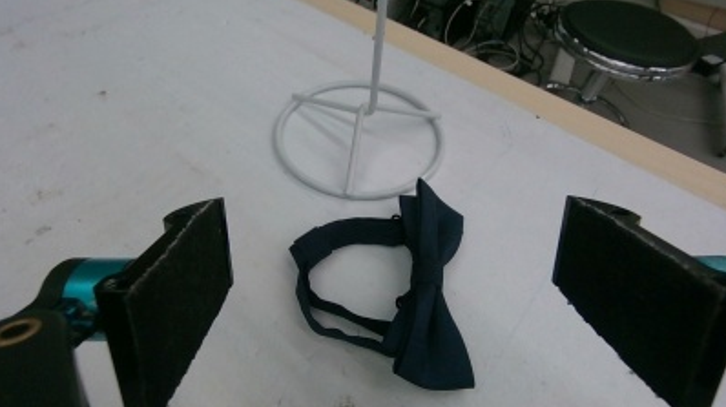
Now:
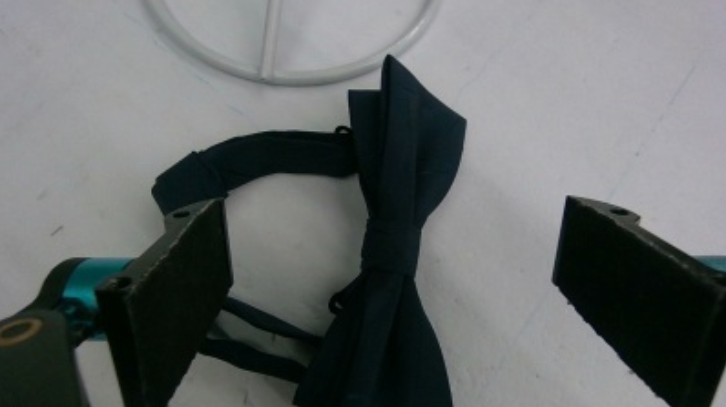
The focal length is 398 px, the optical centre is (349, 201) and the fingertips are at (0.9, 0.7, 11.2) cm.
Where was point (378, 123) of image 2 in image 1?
[416, 211]
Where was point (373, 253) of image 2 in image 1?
[417, 274]
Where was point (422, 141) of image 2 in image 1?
[440, 222]
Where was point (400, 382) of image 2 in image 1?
[439, 346]
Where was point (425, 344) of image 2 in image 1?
[451, 325]
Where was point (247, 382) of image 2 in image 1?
[343, 360]
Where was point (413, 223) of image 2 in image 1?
[439, 261]
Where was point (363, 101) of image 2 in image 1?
[407, 200]
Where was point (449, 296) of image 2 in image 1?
[463, 313]
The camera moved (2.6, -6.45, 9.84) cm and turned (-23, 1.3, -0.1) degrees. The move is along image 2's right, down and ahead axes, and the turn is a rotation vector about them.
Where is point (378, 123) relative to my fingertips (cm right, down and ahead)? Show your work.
In image 1: (416, 211)
Lens distortion: small
Corrected for the turn = (416, 211) rotated by (23, -1.3, 0.1) degrees = (411, 44)
Disparity in y = 44 - 123 = -79 px
Pixels from centre = 44 - 201 = -157 px
Depth = (focal length × move down - pixels from centre × move ahead) / disparity = (398 × (-6.45) - (-157) × 9.84) / (-79) = (-2567.1 - (-1544.88)) / (-79) = -1022.22 / (-79) = 12.9 cm
Right of the camera = (x - centre x) × depth / focal length = (378 - 349) × 12.9 / 398 = 0.9 cm
Down from the camera = (y - centre y) × depth / focal length = (123 - 201) × 12.9 / 398 = -2.5 cm
Offset = (right, down, depth) - fingertips = (0.9, -2.5, 12.9) - (0.9, 0.7, 11.2) = (0.0, -3.2, 1.7) cm
Would the fingertips close on that exact spot? no
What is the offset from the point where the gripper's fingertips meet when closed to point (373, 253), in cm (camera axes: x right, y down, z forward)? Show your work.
In image 1: (417, 274)
Lens distortion: small
Corrected for the turn = (417, 274) rotated by (23, -1.3, 0.1) degrees = (408, 112)
Disparity in y = 112 - 253 = -141 px
Pixels from centre = 112 - 201 = -89 px
Depth = (focal length × move down - pixels from centre × move ahead) / disparity = (398 × (-6.45) - (-89) × 9.84) / (-141) = (-2567.1 - (-875.76)) / (-141) = -1691.34 / (-141) = 12.0 cm
Right of the camera = (x - centre x) × depth / focal length = (373 - 349) × 12.0 / 398 = 0.7 cm
Down from the camera = (y - centre y) × depth / focal length = (253 - 201) × 12.0 / 398 = 1.6 cm
Offset = (right, down, depth) - fingertips = (0.7, 1.6, 12.0) - (0.9, 0.7, 11.2) = (-0.2, 0.9, 0.8) cm
Would the fingertips close on that exact spot? maybe
